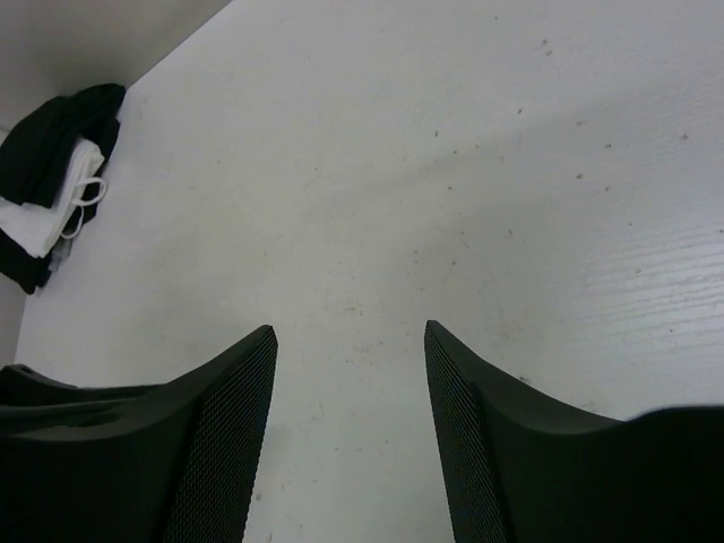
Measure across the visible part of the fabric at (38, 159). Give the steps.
Real size ~ 18.8 cm
Edge pixels: (6, 199), (97, 86)
Apparent size = sqrt((97 - 6)**2 + (199 - 86)**2) = 145 px
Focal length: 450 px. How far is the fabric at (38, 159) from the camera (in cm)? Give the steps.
Depth = focal length * real size / apparent size = 450 * 18.8 / 145 = 58.3 cm
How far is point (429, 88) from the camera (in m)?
0.296
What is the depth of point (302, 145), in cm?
35.9
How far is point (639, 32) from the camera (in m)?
0.223
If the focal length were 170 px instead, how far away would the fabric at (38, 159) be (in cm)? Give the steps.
Depth = focal length * real size / apparent size = 170 * 18.8 / 145 = 22.0 cm
